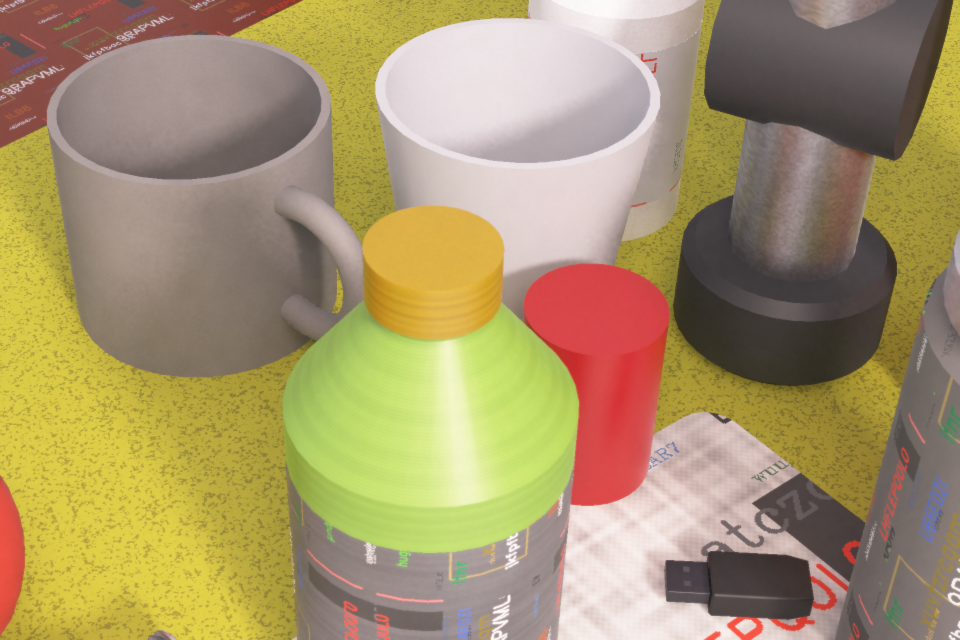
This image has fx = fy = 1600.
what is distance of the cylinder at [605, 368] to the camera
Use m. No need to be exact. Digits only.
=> 0.44
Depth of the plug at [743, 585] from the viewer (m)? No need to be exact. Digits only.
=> 0.45
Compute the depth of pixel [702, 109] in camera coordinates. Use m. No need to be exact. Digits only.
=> 0.66
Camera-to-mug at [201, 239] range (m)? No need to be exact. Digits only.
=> 0.49
